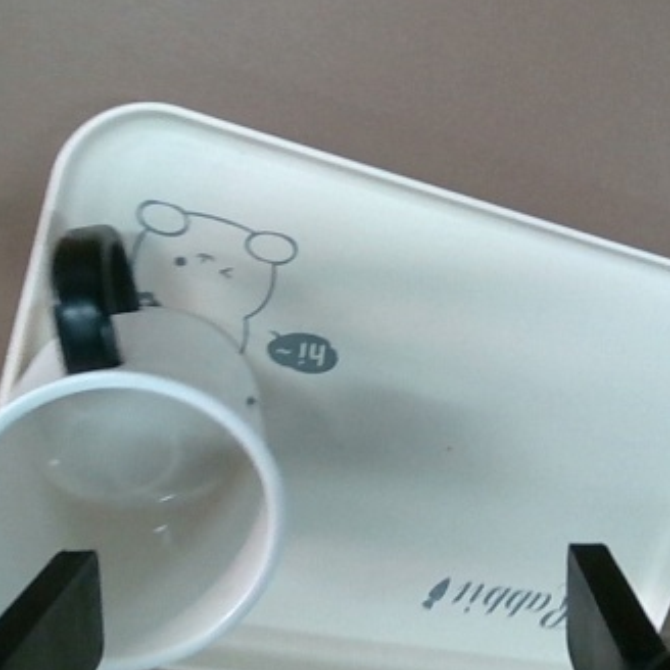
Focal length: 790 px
Turn this photo upside down. Is the black loop handle then to the right or left of the gripper?
A) left
B) right
-> B
Suppose the image is rotated 180 degrees. Which of the black loop handle or the cup would end up nearer the bottom edge?
A) the black loop handle
B) the cup
-> A
Which way should the tray at pixel x=497, y=389 slide to get closer to the centre of the photo, right or left?
A) left
B) right
-> A
Is the cup farther from the left or right edge of the photo?
A) left
B) right
-> B
Which side edge, left or right, could the black loop handle reach only after the longer sideways trip?
A) right
B) left
-> A
To bring the cup to the middle of the view, should the viewport pan left or right?
A) left
B) right
-> A
